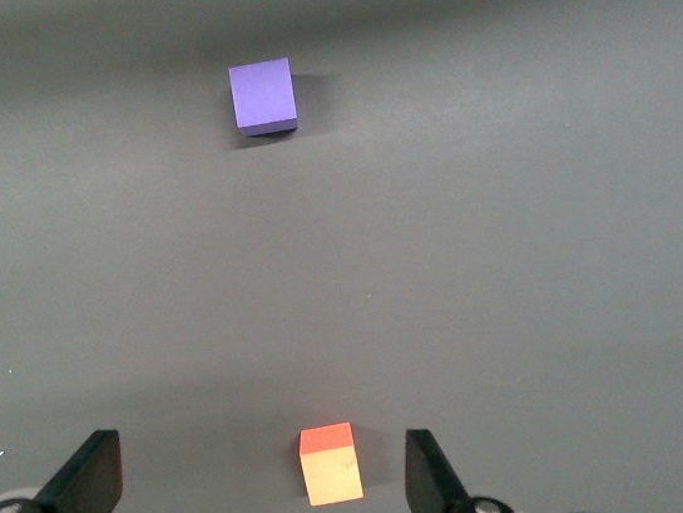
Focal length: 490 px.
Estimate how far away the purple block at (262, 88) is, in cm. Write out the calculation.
Real size ~ 7.0 cm
Opposite edges: (258, 63), (269, 132)
Size in the image = sqrt((269 - 258)**2 + (132 - 63)**2) = 70 px
Depth = focal length * real size / size in the image = 490 * 7.0 / 70 = 49.0 cm
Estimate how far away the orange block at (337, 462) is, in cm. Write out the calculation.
Real size ~ 6.0 cm
Opposite edges: (303, 469), (356, 459)
Size in the image = sqrt((356 - 303)**2 + (469 - 459)**2) = 54 px
Depth = focal length * real size / size in the image = 490 * 6.0 / 54 = 54.4 cm
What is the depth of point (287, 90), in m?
0.49
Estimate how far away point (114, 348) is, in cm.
59.6
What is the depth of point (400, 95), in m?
0.54
